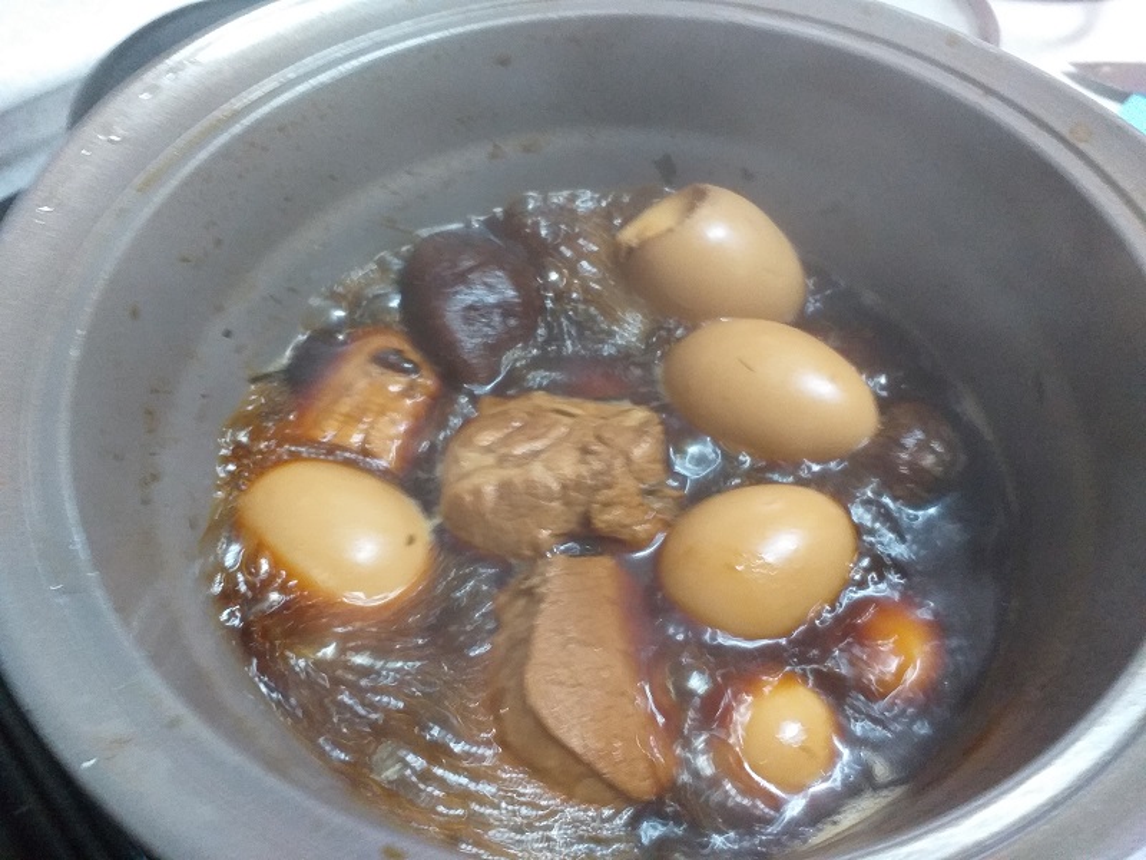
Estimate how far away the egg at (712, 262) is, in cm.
23.9
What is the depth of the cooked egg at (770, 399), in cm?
22.1
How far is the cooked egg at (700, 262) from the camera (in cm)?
23.9
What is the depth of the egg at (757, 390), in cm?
22.1
